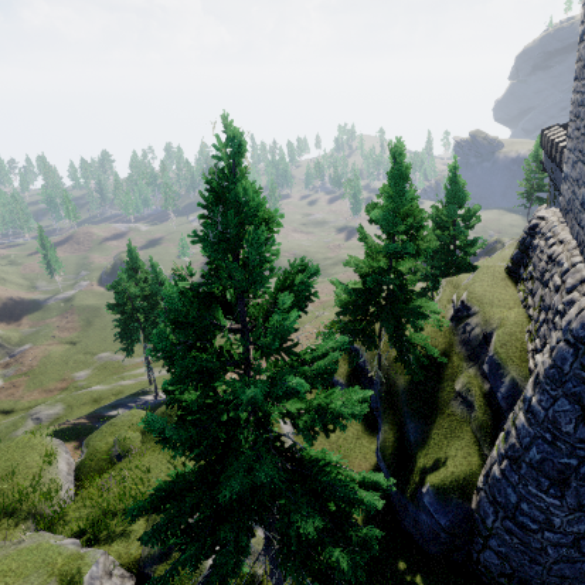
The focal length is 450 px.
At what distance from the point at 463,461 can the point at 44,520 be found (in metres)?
14.3

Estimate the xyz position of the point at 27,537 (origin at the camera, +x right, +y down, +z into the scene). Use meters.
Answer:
(-7.62, 7.17, 15.08)

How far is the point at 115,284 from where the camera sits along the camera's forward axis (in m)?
39.6

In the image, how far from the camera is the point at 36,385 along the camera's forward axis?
6268 centimetres

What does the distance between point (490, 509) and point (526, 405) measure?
3077 mm

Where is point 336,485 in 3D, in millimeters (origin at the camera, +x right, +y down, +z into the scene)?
(914, 3649, 8842)

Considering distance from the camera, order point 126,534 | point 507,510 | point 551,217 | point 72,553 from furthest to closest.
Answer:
point 551,217, point 126,534, point 72,553, point 507,510

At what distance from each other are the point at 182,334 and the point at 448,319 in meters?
13.7

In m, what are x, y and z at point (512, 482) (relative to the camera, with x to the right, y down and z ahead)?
(5.78, 4.93, 11.43)

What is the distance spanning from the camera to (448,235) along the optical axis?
3358 cm

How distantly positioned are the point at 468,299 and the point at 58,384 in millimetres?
58130

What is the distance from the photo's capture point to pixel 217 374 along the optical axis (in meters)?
8.87

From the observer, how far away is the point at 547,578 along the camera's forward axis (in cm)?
1115

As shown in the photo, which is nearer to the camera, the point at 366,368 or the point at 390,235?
the point at 390,235

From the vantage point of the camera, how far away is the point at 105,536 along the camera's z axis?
15.1m

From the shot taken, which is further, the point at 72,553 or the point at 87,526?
the point at 87,526

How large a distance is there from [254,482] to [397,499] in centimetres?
864

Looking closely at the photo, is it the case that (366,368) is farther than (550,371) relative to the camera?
Yes

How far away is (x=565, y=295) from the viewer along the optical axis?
39.0 feet

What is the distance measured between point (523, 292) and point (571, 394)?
7.98m

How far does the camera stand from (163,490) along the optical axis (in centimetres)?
960

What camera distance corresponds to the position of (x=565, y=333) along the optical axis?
10.5 metres

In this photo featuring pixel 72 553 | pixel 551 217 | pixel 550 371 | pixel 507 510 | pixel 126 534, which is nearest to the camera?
pixel 550 371
